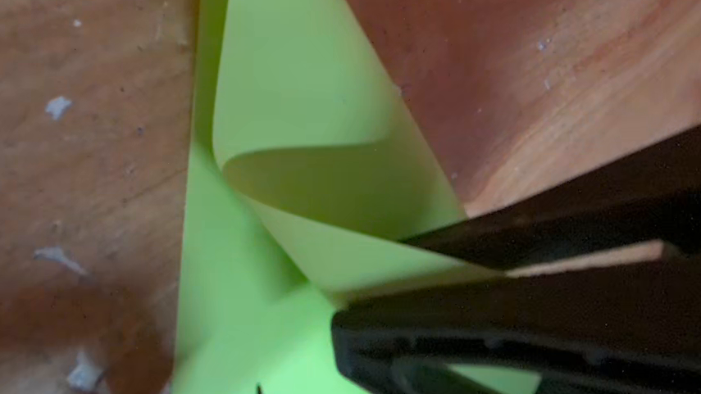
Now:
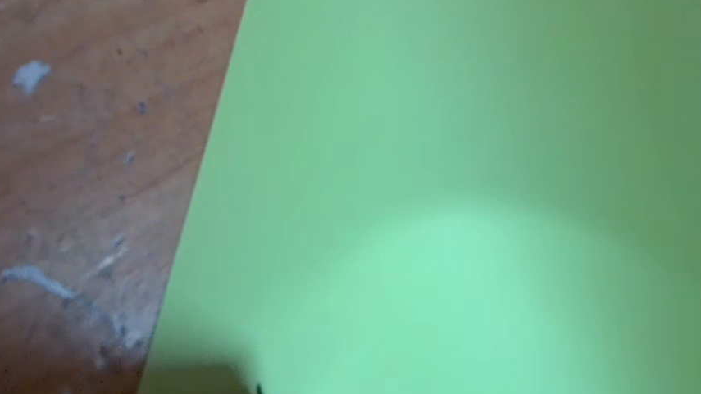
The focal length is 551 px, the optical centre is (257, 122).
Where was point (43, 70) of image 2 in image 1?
[67, 102]
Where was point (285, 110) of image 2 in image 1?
[254, 134]
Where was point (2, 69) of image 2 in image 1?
[38, 101]
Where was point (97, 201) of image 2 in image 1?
[105, 202]
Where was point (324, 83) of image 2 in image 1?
[285, 113]
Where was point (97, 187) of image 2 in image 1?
[106, 190]
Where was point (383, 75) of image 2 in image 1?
[334, 106]
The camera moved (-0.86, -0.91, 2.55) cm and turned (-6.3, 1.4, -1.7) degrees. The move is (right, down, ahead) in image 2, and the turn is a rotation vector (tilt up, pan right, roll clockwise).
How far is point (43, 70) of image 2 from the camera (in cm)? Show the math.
Same point in image 1: (67, 102)
Lens distortion: small
Without the rotation = (67, 102) rotated by (6.3, -1.4, 1.7) degrees = (51, 34)
Parallax in y = 34 - 70 = -36 px
Pixels from centre = 34 - 122 = -88 px
Depth = (focal length * move down - pixels from centre * move ahead) / parallax = (551 * (-0.91) - (-88) * 2.55) / (-36) = (-501.41 - (-224.4)) / (-36) = -277.01 / (-36) = 7.7 cm
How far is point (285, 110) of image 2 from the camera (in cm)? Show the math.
Same point in image 1: (254, 134)
Lens distortion: small
Without the rotation = (254, 134) rotated by (6.3, -1.4, 1.7) degrees = (241, 73)
Parallax in x = 241 - 285 = -44 px
Pixels from centre = 241 - 257 = -16 px
Depth = (focal length * move right - pixels from centre * move ahead) / parallax = (551 * (-0.86) - (-16) * 2.55) / (-44) = (-473.86 - (-40.8)) / (-44) = -433.06 / (-44) = 9.8 cm
